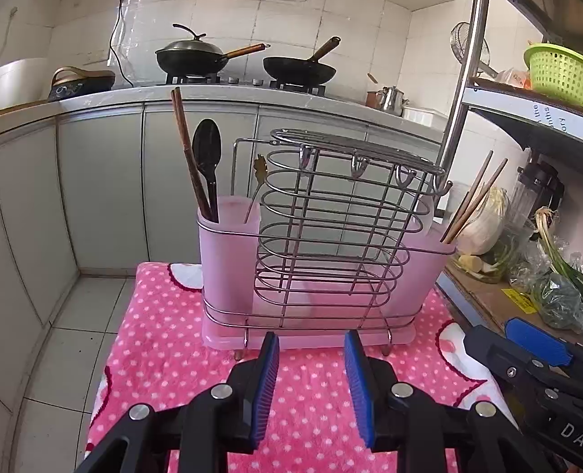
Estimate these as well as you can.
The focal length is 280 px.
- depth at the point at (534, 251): 435 millimetres
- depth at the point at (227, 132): 886 millimetres
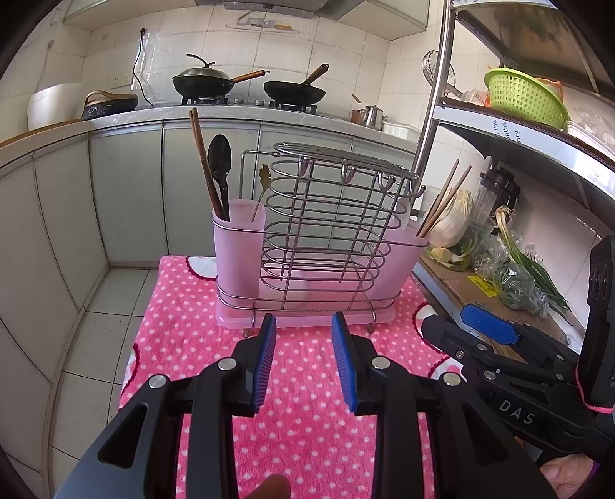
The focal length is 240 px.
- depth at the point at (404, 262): 299 millimetres
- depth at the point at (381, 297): 337 millimetres
